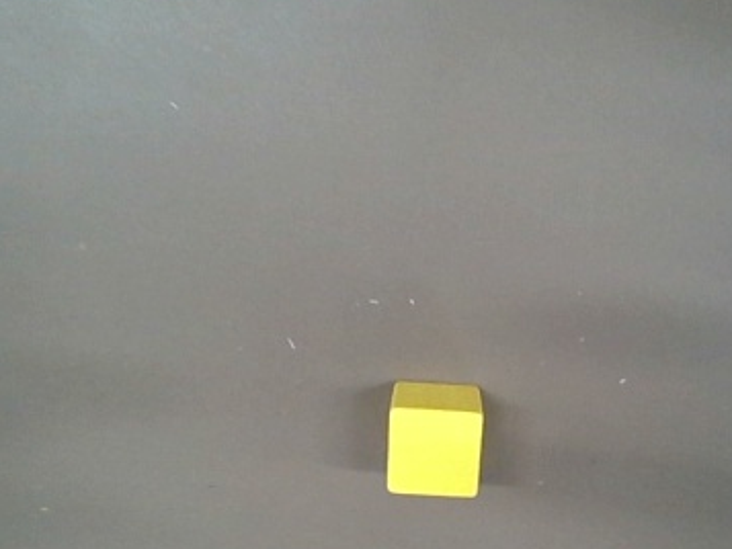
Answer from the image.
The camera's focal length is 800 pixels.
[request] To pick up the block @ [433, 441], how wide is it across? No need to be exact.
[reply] I'd say 5 centimeters.
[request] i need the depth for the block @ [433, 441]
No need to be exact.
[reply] Close to 43 centimeters.
